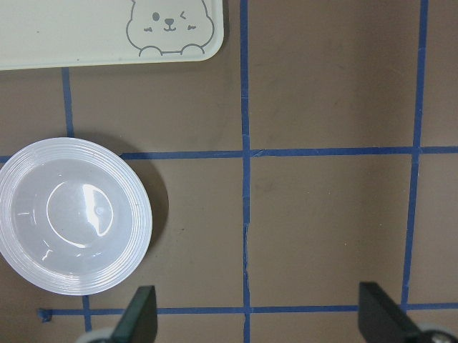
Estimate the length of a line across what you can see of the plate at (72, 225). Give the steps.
Physical size ~ 22.3 cm
Edge pixels: (76, 138), (76, 295)
Size in the image = 295 - 138 = 157 px
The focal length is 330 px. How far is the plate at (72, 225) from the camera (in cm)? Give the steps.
Distance from the camera = focal length * physical size / size in the image = 330 * 22.3 / 157 = 46.9 cm
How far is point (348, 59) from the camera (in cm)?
44.7
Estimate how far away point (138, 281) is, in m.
0.504
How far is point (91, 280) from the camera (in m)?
0.474
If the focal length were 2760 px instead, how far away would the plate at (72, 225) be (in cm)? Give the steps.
Distance from the camera = focal length * physical size / size in the image = 2760 * 22.3 / 157 = 392.0 cm
